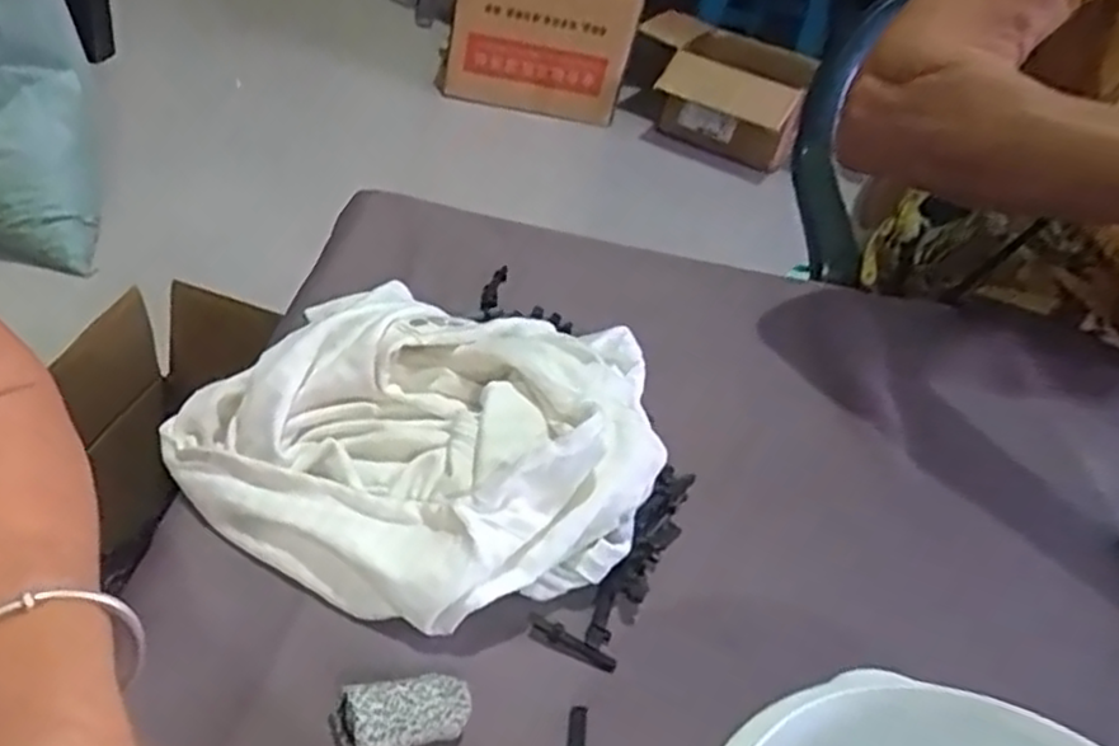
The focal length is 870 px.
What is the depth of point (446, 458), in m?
0.35
